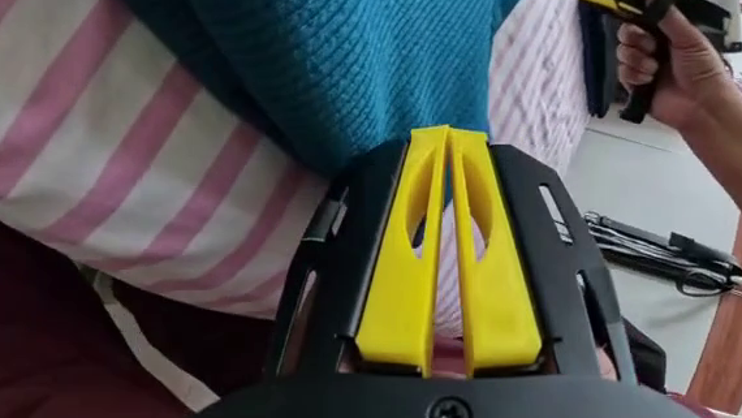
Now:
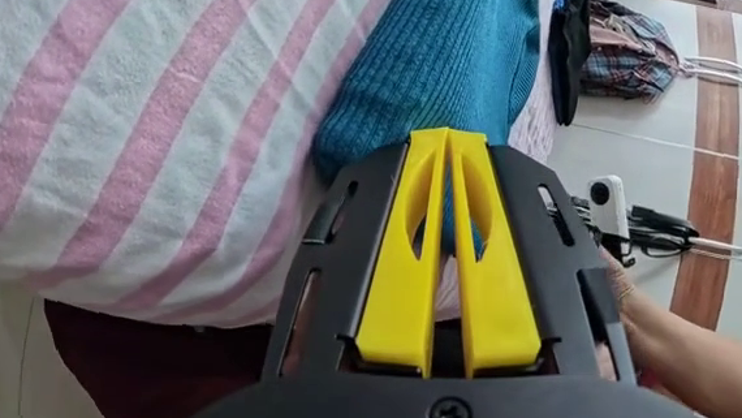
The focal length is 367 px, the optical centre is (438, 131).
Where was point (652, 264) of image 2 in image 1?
[688, 304]
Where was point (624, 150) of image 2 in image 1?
[666, 169]
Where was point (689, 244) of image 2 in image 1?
[731, 283]
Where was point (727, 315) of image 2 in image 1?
out of view
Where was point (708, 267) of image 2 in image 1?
out of view
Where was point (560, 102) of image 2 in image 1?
[593, 80]
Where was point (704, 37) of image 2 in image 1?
out of view
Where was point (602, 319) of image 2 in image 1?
on the gripper
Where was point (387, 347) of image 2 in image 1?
on the gripper
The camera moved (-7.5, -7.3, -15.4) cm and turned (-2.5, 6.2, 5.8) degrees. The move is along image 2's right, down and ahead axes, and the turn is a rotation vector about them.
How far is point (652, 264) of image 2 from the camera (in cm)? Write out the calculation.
Same point in image 1: (688, 304)
Lens distortion: too large to triangulate
Depth ≈ 115.1 cm
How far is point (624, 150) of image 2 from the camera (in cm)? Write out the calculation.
Same point in image 1: (666, 169)
Lens distortion: too large to triangulate
Depth ≈ 136.1 cm
